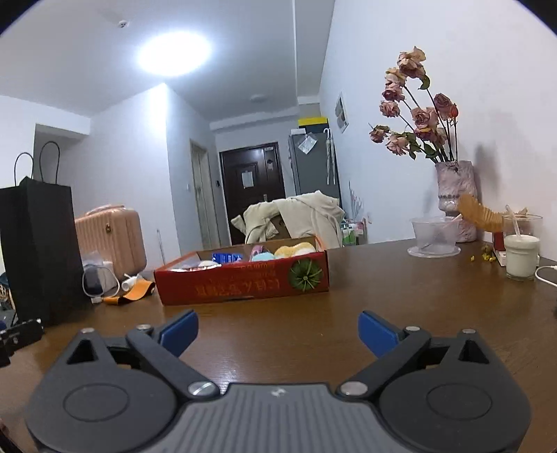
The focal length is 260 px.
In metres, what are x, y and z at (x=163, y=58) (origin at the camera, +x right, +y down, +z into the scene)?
(-1.266, -2.093, 2.011)

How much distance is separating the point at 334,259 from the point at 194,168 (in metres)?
3.724

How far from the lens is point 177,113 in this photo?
9.826 ft

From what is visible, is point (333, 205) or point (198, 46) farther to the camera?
point (198, 46)

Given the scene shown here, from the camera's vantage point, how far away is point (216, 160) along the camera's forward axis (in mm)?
4708

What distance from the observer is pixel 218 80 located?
2849 mm

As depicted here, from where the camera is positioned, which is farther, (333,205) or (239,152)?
(239,152)

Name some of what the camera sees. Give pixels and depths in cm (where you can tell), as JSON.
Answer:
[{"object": "flower vase", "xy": [454, 198]}, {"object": "box", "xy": [243, 280], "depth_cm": 44.6}]

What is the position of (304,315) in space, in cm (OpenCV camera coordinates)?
(3.4, 9.0, 36.0)

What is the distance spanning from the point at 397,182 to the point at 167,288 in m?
1.283

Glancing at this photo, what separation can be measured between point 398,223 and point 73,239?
1517 mm

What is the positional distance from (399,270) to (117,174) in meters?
3.428

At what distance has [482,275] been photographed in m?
0.365

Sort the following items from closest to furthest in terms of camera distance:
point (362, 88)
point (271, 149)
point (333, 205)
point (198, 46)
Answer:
point (333, 205) < point (362, 88) < point (198, 46) < point (271, 149)

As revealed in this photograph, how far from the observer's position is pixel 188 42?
185.6 centimetres

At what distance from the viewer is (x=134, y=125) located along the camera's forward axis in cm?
264.9

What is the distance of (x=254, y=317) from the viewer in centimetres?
37.9

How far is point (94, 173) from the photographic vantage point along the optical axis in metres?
2.766
